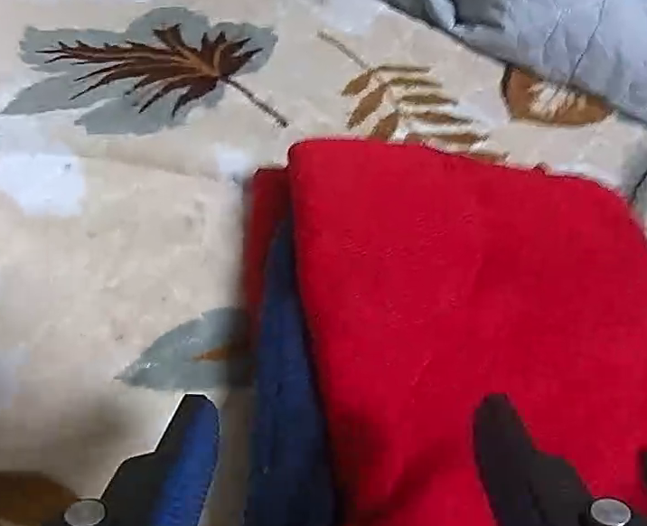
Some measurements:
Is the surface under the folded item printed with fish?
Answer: No, it is printed with leaves, not fish.
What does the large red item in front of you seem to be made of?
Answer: Soft fabric
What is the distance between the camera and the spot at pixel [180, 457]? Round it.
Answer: 9 cm
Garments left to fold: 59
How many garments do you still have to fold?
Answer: I still have 59 garments to fold.
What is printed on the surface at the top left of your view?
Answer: A leaf design
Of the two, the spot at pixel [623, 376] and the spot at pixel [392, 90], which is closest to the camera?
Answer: the spot at pixel [623, 376]
